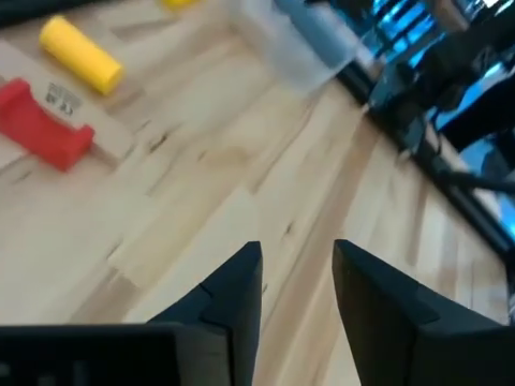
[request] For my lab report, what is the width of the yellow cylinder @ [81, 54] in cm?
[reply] 3.1 cm
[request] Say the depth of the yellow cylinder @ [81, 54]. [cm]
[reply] 28.3 cm
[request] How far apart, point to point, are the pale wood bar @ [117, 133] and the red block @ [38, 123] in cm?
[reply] 5.8 cm
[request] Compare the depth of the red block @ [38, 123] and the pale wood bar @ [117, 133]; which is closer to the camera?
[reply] The red block
